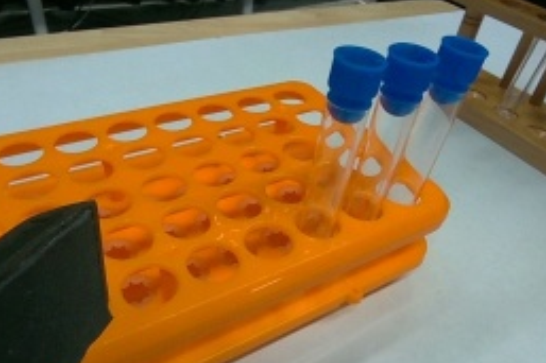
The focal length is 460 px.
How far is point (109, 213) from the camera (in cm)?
17.5
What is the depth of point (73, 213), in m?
0.079
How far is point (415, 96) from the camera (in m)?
0.149
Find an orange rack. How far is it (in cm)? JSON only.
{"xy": [188, 166], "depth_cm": 19.7}
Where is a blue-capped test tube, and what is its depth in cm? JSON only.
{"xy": [360, 64], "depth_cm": 13.8}
